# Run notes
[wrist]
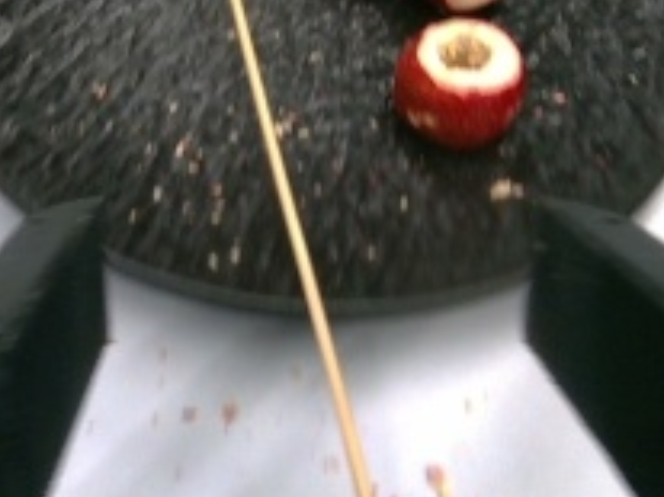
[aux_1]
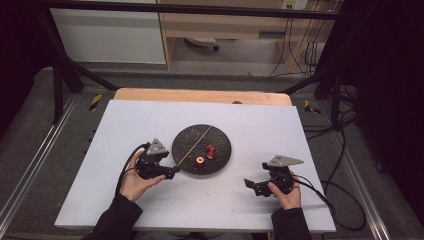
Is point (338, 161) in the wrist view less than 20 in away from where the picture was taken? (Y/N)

Y

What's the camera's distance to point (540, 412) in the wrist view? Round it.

6 in

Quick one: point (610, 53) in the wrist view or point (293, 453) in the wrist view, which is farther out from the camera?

point (610, 53) in the wrist view

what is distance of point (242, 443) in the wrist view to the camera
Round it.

6 in

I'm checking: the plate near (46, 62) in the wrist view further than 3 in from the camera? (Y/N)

Y

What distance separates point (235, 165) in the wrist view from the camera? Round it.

6 in

